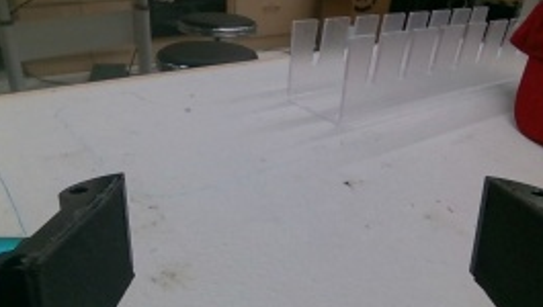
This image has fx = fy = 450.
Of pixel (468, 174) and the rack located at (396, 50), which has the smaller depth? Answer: pixel (468, 174)
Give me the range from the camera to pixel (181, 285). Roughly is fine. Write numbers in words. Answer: one hundred eighty-four millimetres
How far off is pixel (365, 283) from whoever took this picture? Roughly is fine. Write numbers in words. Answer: one hundred ninety-four millimetres
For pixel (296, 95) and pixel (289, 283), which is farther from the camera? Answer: pixel (296, 95)
